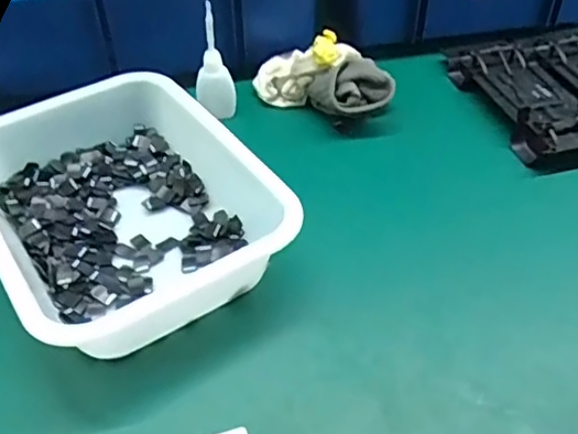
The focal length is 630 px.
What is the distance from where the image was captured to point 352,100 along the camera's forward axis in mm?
556

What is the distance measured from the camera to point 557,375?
1.308 ft

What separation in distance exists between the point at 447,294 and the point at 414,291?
23mm

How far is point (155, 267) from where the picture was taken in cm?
45.8

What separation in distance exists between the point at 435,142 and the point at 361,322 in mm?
200

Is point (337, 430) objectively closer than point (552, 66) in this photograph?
Yes

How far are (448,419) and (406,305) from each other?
0.297ft

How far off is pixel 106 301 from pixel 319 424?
0.17m

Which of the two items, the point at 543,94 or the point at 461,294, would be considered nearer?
the point at 461,294

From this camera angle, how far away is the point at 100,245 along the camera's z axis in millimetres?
467

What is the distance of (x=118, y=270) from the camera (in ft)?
1.49

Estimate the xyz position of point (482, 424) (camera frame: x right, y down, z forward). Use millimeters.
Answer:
(111, 119, 369)

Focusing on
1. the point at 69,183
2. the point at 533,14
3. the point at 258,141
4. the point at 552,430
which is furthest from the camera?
the point at 533,14

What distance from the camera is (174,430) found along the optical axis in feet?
1.21

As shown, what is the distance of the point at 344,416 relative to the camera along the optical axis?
1.231 feet

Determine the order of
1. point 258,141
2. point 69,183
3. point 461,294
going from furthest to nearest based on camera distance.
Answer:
point 258,141 > point 69,183 > point 461,294

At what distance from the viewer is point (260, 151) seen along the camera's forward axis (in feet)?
1.85

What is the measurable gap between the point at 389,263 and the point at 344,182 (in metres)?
0.10

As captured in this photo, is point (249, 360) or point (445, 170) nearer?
point (249, 360)

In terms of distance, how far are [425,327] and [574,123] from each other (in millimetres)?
233

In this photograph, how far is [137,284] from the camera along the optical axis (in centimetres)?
44.4

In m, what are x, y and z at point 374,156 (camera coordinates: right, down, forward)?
(0.075, -0.053, 0.560)

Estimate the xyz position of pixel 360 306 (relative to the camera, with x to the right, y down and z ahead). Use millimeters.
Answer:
(50, 62, 443)
